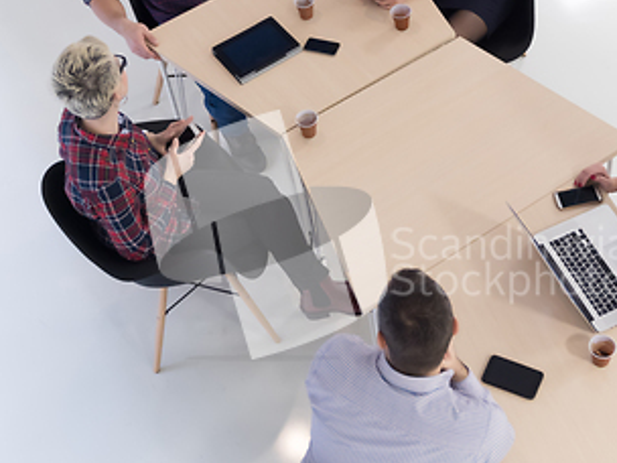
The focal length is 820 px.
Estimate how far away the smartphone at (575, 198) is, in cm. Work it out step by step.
Edge pixels: (554, 201), (601, 192)
True size parallel to the image plane ≈ 15.7 cm
Size in pixels = √((601 − 554)² + (201 − 192)²) = 48 px
Distance from the camera = focal length × true size ÷ size in pixels = 820 × 15.7 ÷ 48 = 268.2 cm
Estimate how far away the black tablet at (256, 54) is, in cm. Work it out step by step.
Edge pixels: (223, 67), (287, 31)
True size parallel to the image plane ≈ 27.8 cm
Size in pixels = √((287 − 223)² + (67 − 31)²) = 73 px
Distance from the camera = focal length × true size ÷ size in pixels = 820 × 27.8 ÷ 73 = 312.3 cm
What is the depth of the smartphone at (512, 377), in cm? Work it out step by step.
Edge pixels: (485, 367), (539, 387)
True size parallel to the image plane ≈ 16.3 cm
Size in pixels = √((539 − 485)² + (387 − 367)²) = 58 px
Distance from the camera = focal length × true size ÷ size in pixels = 820 × 16.3 ÷ 58 = 230.4 cm
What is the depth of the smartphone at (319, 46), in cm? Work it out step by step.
Edge pixels: (304, 43), (338, 50)
True size parallel to the image plane ≈ 13.0 cm
Size in pixels = √((338 − 304)² + (50 − 43)²) = 35 px
Distance from the camera = focal length × true size ÷ size in pixels = 820 × 13.0 ÷ 35 = 304.6 cm
